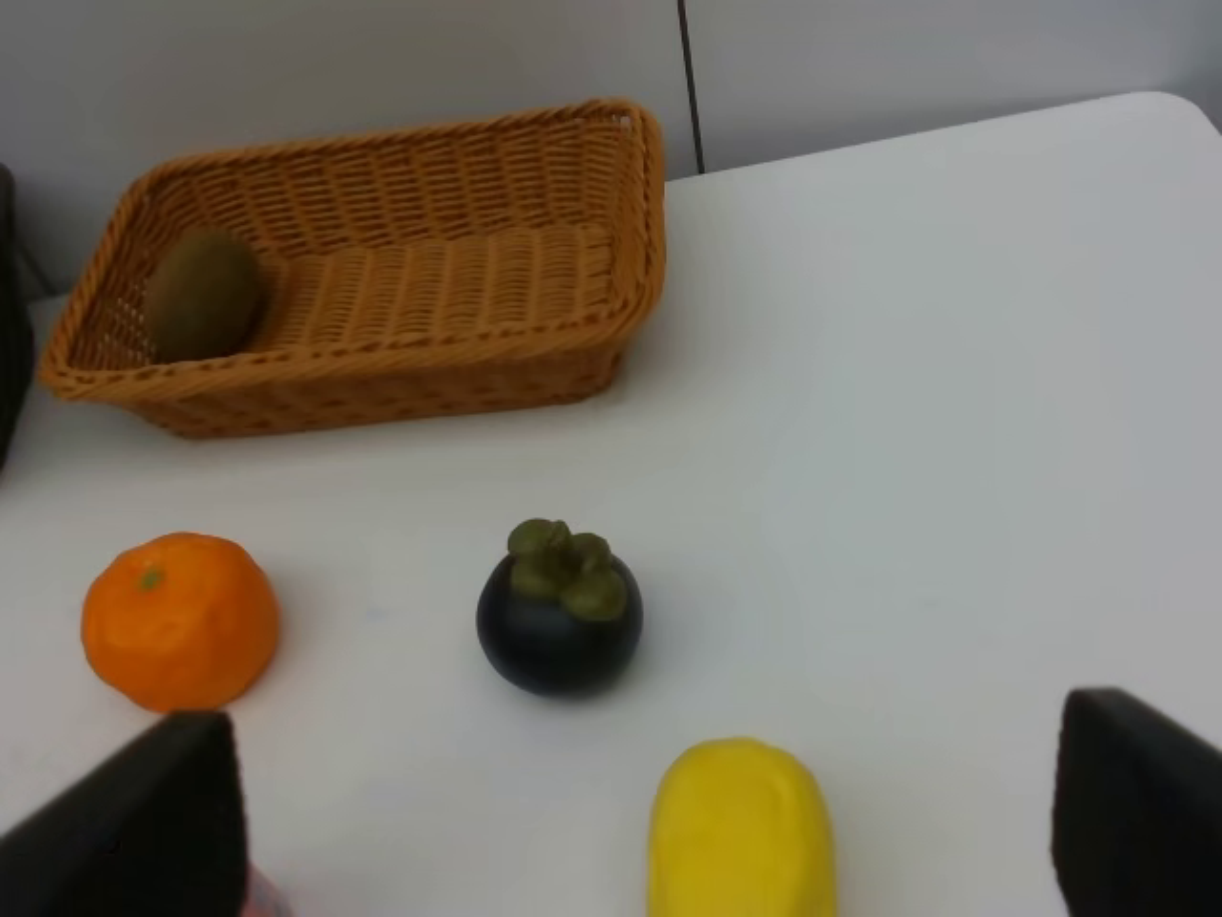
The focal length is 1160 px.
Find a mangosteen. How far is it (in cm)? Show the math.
Position in the image: (562, 616)
Edges: (529, 691), (593, 535)
Span in the image = √((593 - 529)² + (691 - 535)²) = 169 px
Physical span ≈ 6.1 cm
Distance = focal length × physical span / span in the image = 1160 × 6.1 / 169 = 41.9 cm
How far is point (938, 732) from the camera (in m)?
0.415
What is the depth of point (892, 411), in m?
0.529
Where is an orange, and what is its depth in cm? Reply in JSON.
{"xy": [180, 621], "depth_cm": 44.0}
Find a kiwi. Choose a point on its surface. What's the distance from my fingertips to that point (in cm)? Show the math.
Where the fingertips would meet: at (639, 750), depth ≈ 12.0 cm
Kiwi: at (205, 291), depth ≈ 60.5 cm
Forward = object depth - fingertip depth = 60.5 - 12.0 = 48.5 cm
Right of the fingertips ≈ -21.4 cm
Down from the fingertips ≈ -11.8 cm
Total distance = √(forward² + right² + down²) = √(48.5² + (-21.4)² + (-11.8)²) = 54.3 cm
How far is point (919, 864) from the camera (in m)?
0.384
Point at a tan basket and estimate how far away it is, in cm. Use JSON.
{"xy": [461, 268], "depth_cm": 66.3}
